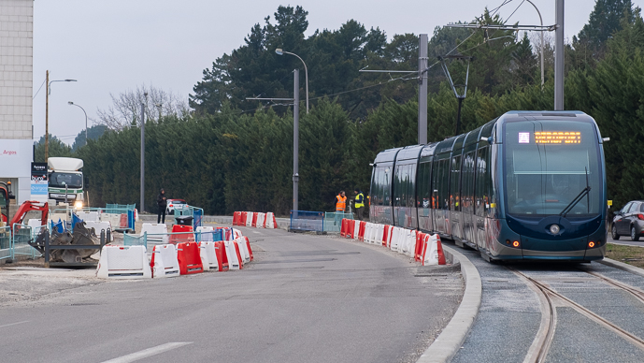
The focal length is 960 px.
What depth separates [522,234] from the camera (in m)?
20.3

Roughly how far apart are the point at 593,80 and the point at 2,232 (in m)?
29.0

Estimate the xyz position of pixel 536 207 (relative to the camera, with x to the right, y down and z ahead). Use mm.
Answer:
(4545, 545, 20375)

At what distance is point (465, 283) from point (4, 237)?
1386 cm

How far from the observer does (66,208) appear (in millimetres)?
45604

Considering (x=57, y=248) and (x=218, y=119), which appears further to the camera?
(x=218, y=119)

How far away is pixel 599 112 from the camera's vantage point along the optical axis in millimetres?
43430

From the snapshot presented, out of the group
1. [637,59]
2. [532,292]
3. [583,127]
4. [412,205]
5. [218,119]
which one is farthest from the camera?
[218,119]

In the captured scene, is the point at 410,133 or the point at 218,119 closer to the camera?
the point at 410,133

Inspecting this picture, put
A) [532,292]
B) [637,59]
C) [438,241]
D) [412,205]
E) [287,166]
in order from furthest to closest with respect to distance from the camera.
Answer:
[287,166]
[637,59]
[412,205]
[438,241]
[532,292]

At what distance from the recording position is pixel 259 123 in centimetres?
7126

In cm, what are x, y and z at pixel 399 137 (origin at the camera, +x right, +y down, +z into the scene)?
(450, -257, 5595)

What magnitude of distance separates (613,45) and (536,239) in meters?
59.1

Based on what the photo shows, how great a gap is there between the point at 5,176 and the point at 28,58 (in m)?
7.36

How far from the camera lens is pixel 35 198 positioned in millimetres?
53674

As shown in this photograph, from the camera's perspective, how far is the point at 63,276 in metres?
22.5

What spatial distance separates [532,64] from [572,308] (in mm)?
67562

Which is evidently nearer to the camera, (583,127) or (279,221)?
(583,127)

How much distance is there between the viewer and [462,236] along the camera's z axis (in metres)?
26.7

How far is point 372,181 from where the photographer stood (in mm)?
44312

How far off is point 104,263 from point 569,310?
1256 cm

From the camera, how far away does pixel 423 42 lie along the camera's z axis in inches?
1584

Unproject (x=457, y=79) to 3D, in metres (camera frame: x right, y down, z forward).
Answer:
(10.83, -8.09, 77.16)
